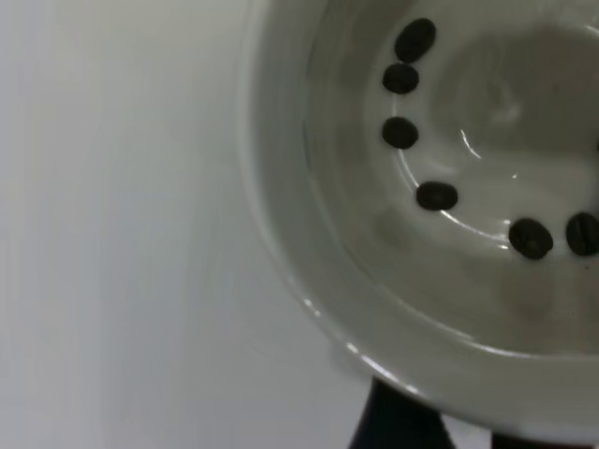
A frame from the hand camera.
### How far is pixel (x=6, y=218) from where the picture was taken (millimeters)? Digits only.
244

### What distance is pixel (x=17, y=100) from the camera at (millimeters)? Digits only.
229

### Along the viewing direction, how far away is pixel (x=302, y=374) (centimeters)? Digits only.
20.5

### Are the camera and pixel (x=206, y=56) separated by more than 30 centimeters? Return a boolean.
False

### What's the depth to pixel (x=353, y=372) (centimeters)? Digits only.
19.9

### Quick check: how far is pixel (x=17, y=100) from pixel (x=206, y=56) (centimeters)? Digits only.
8.8

